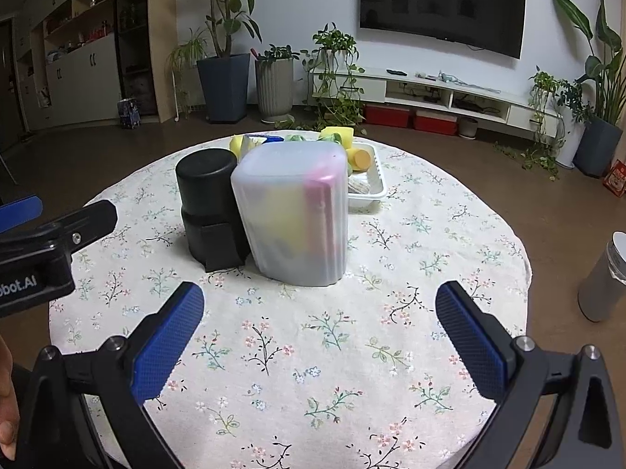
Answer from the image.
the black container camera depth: 10.5 inches
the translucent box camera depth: 9.5 inches
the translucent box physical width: 3.9 inches
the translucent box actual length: 5.9 inches
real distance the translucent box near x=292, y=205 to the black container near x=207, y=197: 3.6 inches
